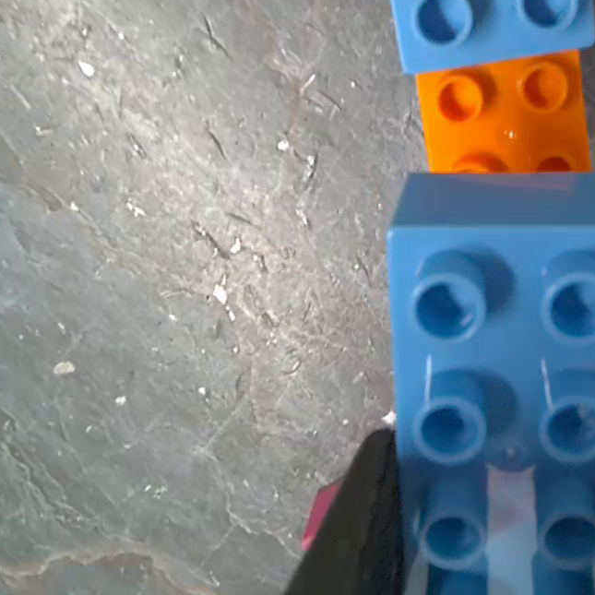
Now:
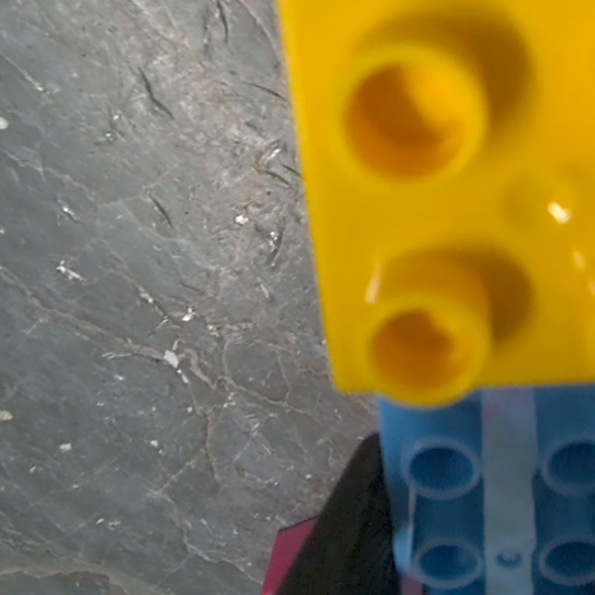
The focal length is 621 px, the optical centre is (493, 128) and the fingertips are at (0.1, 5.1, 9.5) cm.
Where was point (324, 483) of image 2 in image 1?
[360, 429]
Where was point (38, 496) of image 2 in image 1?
[91, 461]
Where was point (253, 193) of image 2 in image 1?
[292, 119]
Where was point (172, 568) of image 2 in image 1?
[214, 545]
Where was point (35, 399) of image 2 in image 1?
[97, 347]
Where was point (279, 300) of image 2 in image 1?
[316, 224]
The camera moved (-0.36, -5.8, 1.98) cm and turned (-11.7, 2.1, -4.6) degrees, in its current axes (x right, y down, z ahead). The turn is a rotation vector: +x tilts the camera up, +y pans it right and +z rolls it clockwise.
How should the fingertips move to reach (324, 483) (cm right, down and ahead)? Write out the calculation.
In image 1: (360, 429)
Lens distortion: small
Corrected for the turn = (360, 429) rotated by (11.7, -2.1, 4.6) degrees = (329, 275)
Disparity in y = 275 - 483 = -208 px
Pixels from centre = 275 - 128 = 147 px
Depth = (focal length * move down - pixels from centre * move ahead) / disparity = (621 * (-5.8) - 147 * 1.98) / (-208) = (-3601.8 - 291.06) / (-208) = -3892.86 / (-208) = 18.7 cm
Right of the camera ~ -5.1 cm
Down from the camera ~ 10.0 cm
Offset = (right, down, depth) - fingertips = (-5.1, 10.0, 18.7) - (0.1, 5.1, 9.5) = (-5.2, 4.9, 9.2) cm
Is that point where the fingertips would close? no
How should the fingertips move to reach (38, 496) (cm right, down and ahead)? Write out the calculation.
In image 1: (91, 461)
Lens distortion: small
Corrected for the turn = (91, 461) rotated by (11.7, -2.1, 4.6) degrees = (72, 287)
Disparity in y = 287 - 496 = -209 px
Pixels from centre = 287 - 128 = 159 px
Depth = (focal length * move down - pixels from centre * move ahead) / disparity = (621 * (-5.8) - 159 * 1.98) / (-209) = (-3601.8 - 314.82) / (-209) = -3916.62 / (-209) = 18.7 cm
Right of the camera ~ -13.7 cm
Down from the camera ~ 10.4 cm
Offset = (right, down, depth) - fingertips = (-13.7, 10.4, 18.7) - (0.1, 5.1, 9.5) = (-13.8, 5.3, 9.2) cm
Is that point where the fingertips would close? no
